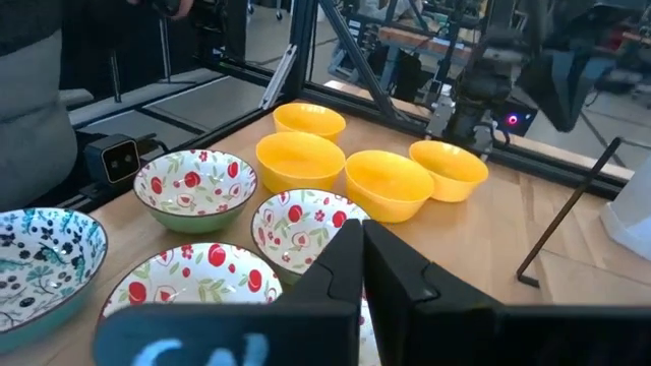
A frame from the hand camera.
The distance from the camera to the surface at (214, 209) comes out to 16.6in.
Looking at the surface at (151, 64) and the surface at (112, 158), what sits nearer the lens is the surface at (112, 158).
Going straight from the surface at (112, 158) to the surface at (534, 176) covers 27.6in.
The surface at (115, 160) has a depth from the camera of 16.7in.
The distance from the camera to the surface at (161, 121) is 96.8in.
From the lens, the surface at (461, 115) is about 24.6in away.
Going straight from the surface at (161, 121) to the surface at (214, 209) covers 92.4in.
